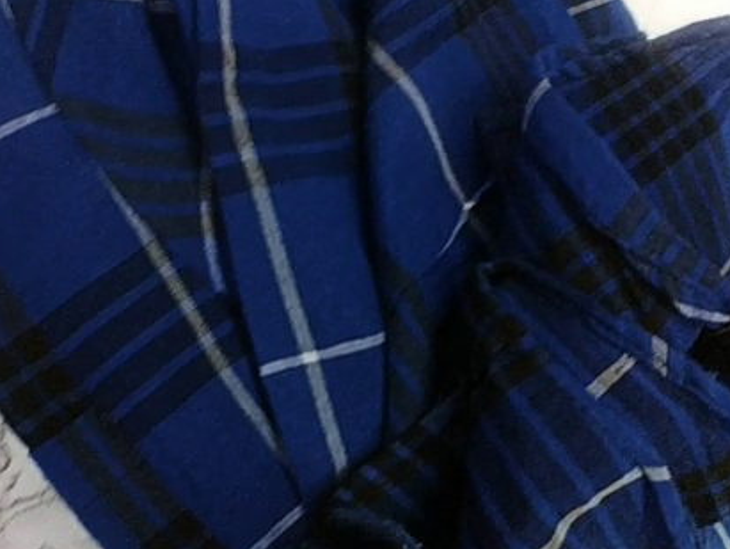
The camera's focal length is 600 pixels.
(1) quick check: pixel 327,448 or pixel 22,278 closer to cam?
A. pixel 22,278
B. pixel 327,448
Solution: A. pixel 22,278
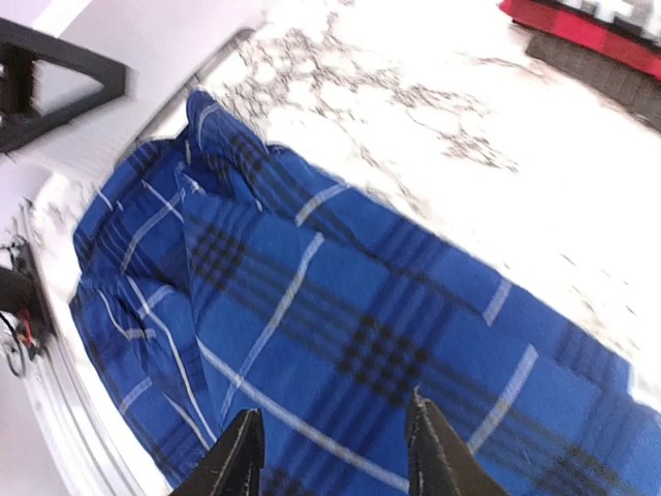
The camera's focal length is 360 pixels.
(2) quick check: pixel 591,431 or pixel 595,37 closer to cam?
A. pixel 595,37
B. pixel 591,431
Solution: B. pixel 591,431
